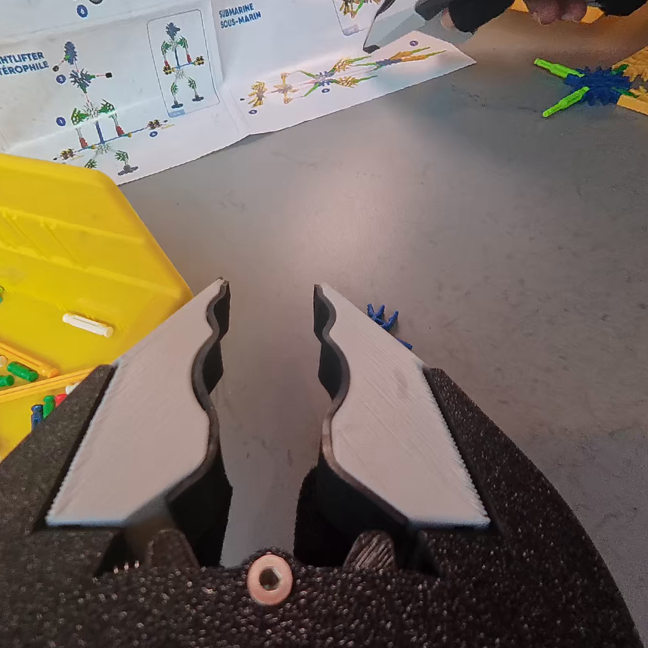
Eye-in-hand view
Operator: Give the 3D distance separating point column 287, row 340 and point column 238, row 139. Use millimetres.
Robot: 188mm
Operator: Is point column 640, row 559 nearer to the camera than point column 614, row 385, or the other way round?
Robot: point column 640, row 559
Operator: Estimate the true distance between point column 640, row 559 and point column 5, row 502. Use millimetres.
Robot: 192mm
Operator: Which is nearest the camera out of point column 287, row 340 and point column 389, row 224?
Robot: point column 287, row 340
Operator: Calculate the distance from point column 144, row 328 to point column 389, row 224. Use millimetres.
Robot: 156mm
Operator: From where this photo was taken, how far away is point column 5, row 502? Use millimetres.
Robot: 59mm
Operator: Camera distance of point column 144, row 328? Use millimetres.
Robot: 160mm
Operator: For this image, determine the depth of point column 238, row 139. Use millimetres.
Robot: 304mm
